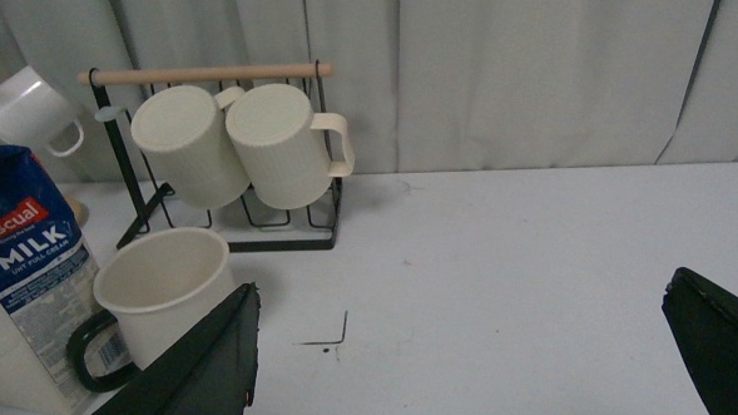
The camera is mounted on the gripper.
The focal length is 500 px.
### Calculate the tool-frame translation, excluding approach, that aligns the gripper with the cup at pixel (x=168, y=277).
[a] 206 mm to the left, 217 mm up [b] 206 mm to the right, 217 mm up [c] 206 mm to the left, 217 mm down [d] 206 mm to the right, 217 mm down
[c]

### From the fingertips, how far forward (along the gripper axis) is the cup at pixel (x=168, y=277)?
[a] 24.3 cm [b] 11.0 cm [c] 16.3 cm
[a]

